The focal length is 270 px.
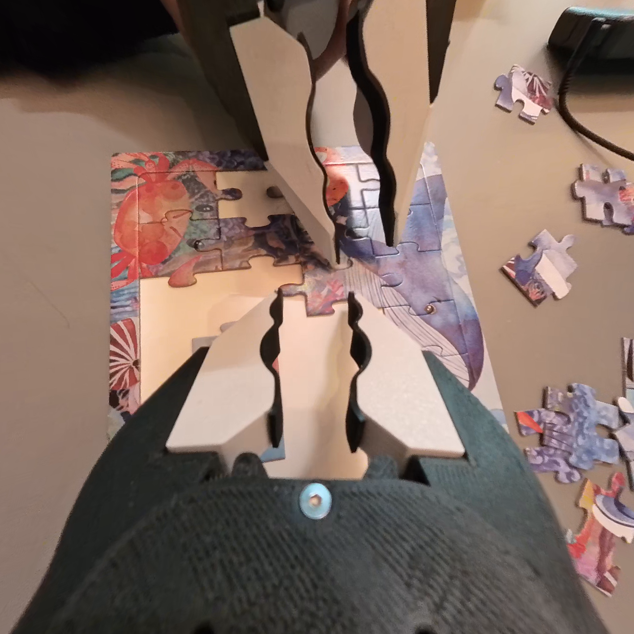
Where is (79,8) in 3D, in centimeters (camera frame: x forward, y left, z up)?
(15.3, 13.7, 17.8)

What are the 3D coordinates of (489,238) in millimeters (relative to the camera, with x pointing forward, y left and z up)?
(183, -119, 54)

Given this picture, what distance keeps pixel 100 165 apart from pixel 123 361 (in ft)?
0.407

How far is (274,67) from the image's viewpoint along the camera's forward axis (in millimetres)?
97

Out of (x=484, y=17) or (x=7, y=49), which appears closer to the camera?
(x=7, y=49)

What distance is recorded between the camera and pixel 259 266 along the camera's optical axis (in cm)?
16.3

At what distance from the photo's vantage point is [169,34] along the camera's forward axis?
0.191 m

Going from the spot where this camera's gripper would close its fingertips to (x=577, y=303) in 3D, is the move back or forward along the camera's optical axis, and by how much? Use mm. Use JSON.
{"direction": "forward", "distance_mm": 26}

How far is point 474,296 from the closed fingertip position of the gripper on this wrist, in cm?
10.4

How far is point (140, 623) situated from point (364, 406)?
5.5cm

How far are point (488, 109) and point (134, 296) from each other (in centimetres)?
28.6

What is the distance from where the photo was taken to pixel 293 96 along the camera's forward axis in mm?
103

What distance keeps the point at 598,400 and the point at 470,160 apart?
0.180 metres

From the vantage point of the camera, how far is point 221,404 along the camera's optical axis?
2.86 inches

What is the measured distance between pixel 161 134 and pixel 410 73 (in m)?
0.157

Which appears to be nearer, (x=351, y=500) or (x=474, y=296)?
(x=351, y=500)

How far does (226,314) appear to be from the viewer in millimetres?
155

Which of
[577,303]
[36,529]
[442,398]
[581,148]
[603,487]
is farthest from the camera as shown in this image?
[581,148]

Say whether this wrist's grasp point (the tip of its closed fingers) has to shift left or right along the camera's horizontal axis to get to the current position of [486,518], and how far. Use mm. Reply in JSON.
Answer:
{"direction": "right", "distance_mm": 32}

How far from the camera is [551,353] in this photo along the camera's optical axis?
0.170m

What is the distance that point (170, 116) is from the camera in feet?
0.582

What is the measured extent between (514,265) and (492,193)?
0.056 m

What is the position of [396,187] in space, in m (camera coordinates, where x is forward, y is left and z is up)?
(0.127, -0.038, 0.062)

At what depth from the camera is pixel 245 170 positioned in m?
0.175

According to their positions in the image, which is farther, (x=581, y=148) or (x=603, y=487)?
(x=581, y=148)

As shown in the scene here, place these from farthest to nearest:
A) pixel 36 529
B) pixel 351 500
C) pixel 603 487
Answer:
pixel 603 487 > pixel 36 529 > pixel 351 500

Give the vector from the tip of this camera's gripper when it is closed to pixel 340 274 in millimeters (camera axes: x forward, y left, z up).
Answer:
(13, -15, 12)
